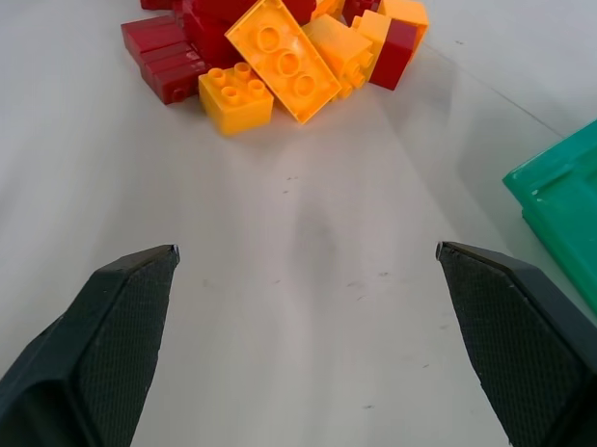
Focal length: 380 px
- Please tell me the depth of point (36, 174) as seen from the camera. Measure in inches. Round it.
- About 7 inches
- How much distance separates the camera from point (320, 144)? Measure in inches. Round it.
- About 9 inches
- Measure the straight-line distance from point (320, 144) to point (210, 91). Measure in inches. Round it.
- About 3 inches
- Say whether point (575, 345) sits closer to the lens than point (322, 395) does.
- Yes
